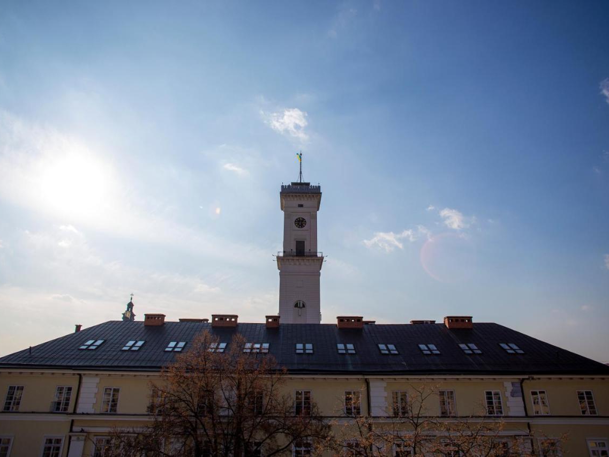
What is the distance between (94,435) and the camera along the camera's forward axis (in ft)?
90.4

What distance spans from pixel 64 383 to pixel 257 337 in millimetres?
13101

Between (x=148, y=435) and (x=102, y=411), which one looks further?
(x=102, y=411)

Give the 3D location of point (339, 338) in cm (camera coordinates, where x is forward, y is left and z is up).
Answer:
(3423, -266, -829)

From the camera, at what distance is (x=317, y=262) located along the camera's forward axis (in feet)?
180

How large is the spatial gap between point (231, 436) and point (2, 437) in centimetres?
1579

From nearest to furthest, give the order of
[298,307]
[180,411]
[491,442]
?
[491,442] → [180,411] → [298,307]

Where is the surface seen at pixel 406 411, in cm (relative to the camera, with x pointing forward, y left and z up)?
(2784, -622, -1123)

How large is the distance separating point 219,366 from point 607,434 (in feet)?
78.0

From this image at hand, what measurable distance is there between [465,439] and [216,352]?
45.6 ft

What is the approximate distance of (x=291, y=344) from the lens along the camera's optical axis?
3321 cm

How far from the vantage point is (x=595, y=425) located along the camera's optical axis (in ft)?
91.2

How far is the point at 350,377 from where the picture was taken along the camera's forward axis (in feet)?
95.1

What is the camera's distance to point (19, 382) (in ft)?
94.4

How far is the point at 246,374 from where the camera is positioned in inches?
882

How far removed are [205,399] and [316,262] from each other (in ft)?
109

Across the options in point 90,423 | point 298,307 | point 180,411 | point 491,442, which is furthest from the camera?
point 298,307

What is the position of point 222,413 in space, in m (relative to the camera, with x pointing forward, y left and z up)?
(27.58, 4.98, -11.25)

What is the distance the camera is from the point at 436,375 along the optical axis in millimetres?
28922

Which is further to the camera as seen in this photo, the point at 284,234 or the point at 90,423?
the point at 284,234

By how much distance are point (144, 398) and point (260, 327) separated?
10.6 m

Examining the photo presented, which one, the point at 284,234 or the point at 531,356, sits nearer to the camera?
the point at 531,356

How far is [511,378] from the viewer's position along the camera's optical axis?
29110 mm
